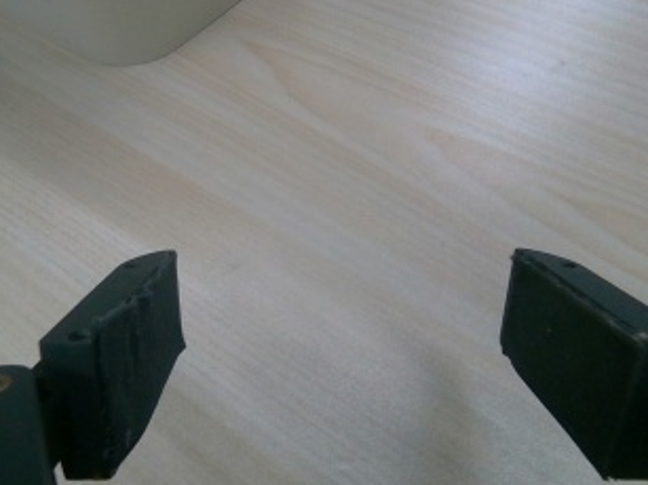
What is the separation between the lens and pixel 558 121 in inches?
6.92

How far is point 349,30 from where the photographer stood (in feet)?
0.65

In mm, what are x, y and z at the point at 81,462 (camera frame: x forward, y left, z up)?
(65, 36, -33)

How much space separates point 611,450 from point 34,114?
7.87 inches

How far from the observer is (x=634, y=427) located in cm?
6.9

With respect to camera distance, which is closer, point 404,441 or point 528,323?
point 528,323

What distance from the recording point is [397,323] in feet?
0.44

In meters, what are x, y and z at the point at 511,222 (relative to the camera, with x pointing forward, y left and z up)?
(0.152, -0.061, 0.007)

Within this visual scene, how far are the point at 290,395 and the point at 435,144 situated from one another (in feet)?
0.33

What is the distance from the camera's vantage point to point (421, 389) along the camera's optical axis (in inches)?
4.90

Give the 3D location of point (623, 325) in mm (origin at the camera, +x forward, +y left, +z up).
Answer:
(69, -44, -12)

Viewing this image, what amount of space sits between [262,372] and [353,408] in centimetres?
2.6

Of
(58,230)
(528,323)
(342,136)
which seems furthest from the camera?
(342,136)

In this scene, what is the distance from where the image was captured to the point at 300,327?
132mm

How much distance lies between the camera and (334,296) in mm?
137

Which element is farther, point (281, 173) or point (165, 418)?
point (281, 173)

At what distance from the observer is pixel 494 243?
14.8cm

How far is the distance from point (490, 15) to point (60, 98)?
18.6 centimetres

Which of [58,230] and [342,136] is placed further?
[342,136]

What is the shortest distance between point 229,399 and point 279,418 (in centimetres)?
1.4

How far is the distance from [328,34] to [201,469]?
0.564ft

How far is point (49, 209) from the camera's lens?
14.8cm

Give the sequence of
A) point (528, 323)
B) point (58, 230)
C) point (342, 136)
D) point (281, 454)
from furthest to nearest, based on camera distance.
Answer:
point (342, 136), point (58, 230), point (281, 454), point (528, 323)
